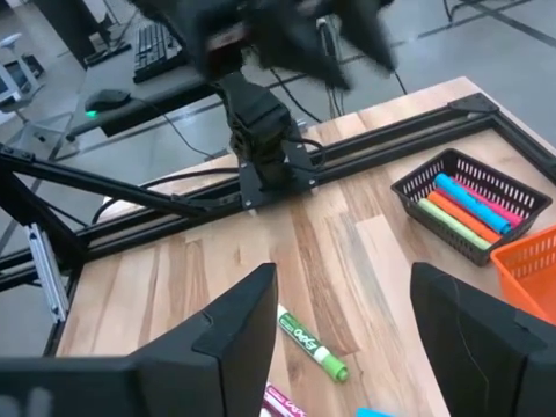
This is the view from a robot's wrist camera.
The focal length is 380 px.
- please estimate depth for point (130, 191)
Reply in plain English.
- The range from the camera to point (130, 191) is 23 in.
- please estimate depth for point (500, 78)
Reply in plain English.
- The range from the camera to point (500, 78) is 84 in.
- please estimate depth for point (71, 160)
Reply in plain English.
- The range from the camera to point (71, 160) is 112 in.
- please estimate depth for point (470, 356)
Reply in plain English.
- The range from the camera to point (470, 356) is 3 in.
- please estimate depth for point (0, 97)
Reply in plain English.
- The range from the camera to point (0, 97) is 112 in.
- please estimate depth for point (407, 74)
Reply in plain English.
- The range from the camera to point (407, 74) is 97 in.
